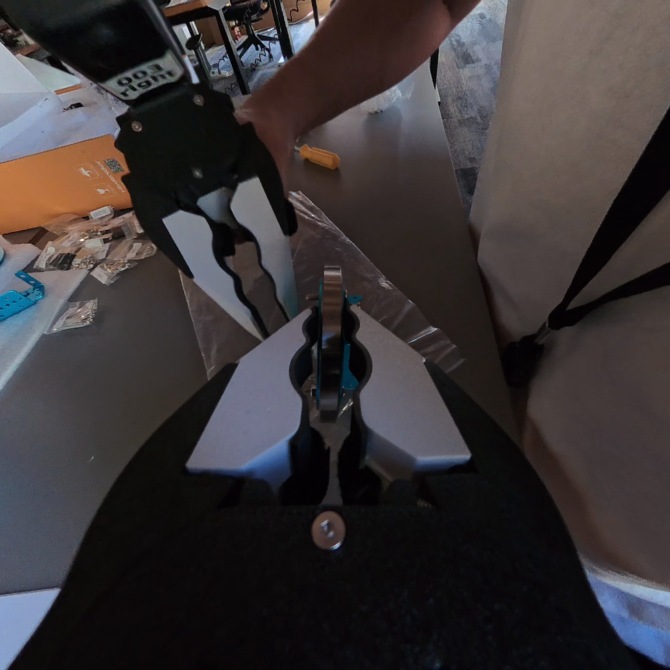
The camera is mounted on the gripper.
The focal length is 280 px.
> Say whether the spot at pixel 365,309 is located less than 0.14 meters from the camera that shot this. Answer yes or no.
No
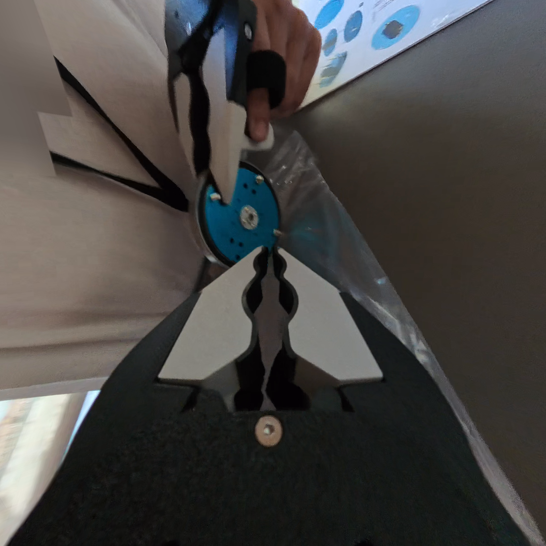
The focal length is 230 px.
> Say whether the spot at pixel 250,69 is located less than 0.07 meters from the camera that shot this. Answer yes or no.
No
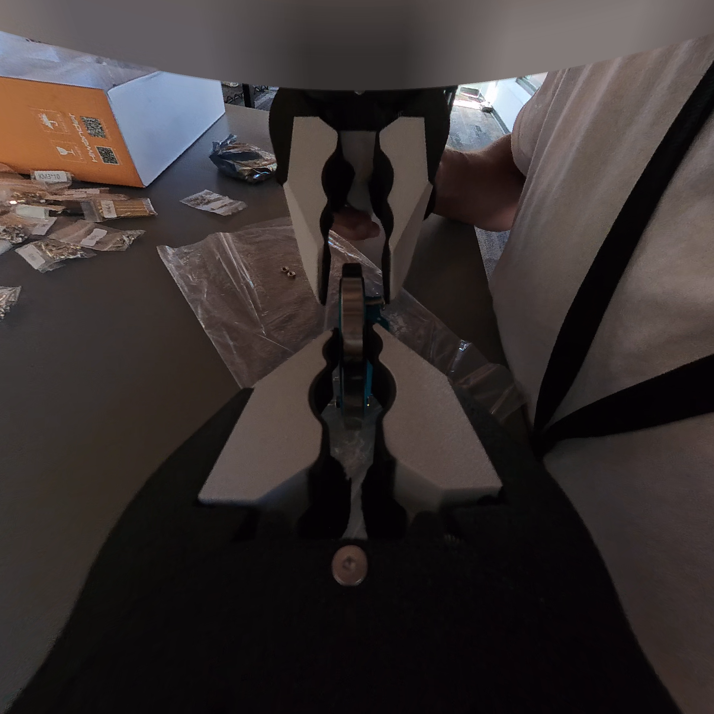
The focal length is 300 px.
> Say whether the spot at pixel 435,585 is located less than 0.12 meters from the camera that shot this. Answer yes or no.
Yes
